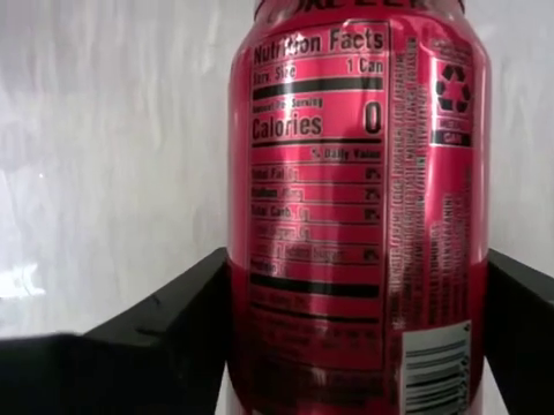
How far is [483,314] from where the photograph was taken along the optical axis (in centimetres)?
7.8

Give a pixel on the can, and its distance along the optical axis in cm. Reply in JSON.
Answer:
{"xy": [364, 208], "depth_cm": 7.0}

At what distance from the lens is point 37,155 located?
0.479 feet

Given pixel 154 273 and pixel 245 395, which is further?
pixel 154 273

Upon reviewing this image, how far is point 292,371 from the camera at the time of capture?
0.243 feet

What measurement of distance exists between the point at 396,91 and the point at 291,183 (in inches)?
1.06

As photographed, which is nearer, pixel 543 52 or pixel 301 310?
pixel 301 310

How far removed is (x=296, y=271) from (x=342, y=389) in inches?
0.95

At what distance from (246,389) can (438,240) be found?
0.05 meters

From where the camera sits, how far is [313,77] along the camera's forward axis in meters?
0.07

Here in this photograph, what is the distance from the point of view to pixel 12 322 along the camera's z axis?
0.489 ft

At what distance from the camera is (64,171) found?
14.4cm

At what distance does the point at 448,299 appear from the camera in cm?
7.2

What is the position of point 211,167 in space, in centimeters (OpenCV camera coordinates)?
(-2.3, -1.4, 13.4)

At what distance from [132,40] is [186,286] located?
4.03 inches

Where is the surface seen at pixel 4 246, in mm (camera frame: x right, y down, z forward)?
(-102, 15, 149)

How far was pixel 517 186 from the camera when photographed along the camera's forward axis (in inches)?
4.58

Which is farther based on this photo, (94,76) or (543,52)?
(94,76)
